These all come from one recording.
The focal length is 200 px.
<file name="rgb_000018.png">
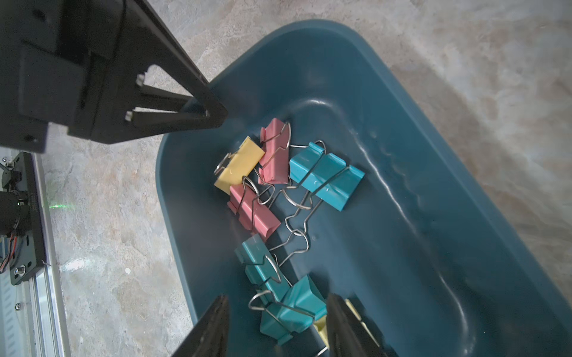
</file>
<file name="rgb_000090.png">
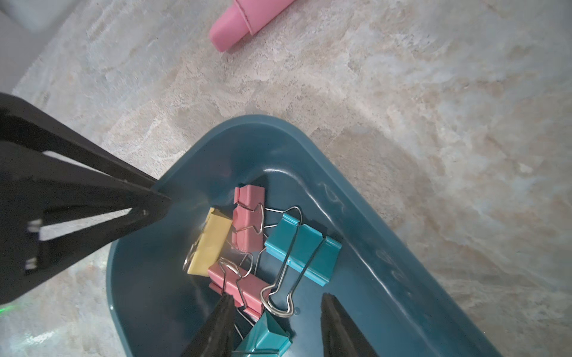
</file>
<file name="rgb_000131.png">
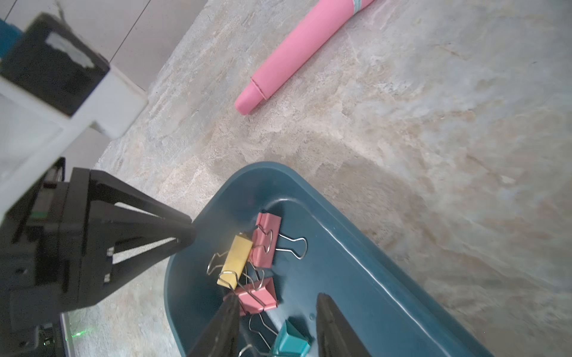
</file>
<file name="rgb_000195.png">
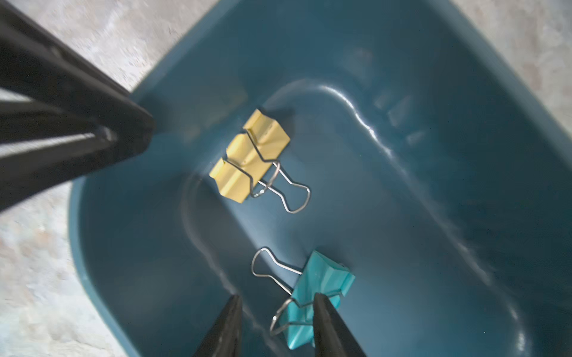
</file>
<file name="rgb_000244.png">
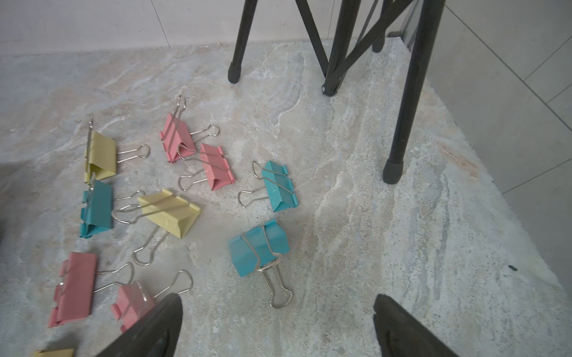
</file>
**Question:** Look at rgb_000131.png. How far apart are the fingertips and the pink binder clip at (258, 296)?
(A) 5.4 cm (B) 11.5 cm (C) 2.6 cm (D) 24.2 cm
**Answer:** (B)

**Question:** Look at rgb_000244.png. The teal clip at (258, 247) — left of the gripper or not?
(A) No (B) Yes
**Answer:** (B)

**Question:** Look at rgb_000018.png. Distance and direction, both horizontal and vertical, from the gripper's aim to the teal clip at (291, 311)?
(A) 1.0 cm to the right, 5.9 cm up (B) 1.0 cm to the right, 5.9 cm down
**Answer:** (B)

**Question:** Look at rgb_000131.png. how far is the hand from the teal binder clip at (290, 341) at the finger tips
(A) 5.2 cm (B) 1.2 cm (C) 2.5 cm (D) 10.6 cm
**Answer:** (D)

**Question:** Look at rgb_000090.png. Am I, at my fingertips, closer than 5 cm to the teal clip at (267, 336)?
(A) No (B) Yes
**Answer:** (A)

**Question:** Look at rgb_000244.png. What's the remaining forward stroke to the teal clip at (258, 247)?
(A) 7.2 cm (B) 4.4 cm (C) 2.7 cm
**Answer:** (A)

